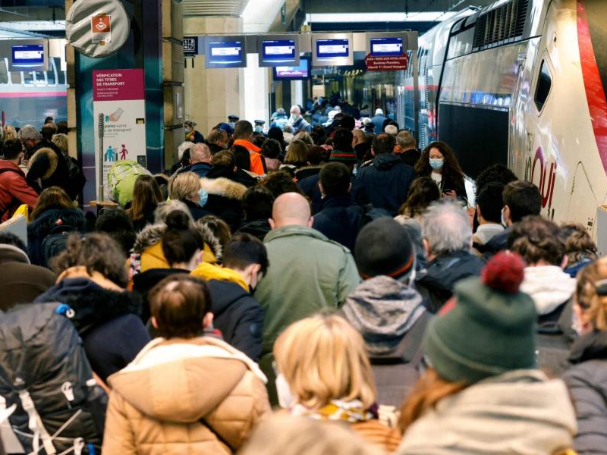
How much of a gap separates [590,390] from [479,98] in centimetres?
1285

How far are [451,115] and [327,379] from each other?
17.1 m

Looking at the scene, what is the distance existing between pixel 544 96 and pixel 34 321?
781cm

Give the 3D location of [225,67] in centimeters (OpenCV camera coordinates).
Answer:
(-213, -440, 3008)

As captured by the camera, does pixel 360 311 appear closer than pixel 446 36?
Yes

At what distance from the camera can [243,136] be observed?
45.7 ft

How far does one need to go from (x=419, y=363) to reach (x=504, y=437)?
1608 mm

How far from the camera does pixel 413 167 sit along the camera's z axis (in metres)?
10.9

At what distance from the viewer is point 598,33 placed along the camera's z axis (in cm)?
1044

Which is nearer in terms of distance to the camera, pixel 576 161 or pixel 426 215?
pixel 426 215

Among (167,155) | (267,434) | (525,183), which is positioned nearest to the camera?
(267,434)

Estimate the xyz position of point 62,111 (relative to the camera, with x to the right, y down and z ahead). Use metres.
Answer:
(-8.90, -4.27, 40.59)

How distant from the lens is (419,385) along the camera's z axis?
9.22 feet

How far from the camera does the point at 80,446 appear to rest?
443 centimetres

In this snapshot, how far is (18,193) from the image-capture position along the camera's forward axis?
1031cm

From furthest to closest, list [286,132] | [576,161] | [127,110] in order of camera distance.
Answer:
[286,132]
[127,110]
[576,161]

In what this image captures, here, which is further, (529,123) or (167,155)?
(167,155)

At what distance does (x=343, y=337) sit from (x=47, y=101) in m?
38.3

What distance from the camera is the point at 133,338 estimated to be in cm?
471

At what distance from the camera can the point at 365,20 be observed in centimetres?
5831

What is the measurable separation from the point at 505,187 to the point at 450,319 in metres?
4.16

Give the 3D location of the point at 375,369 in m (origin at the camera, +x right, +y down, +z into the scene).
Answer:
(0.27, 0.53, 4.05)

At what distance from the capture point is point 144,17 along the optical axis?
13480 millimetres
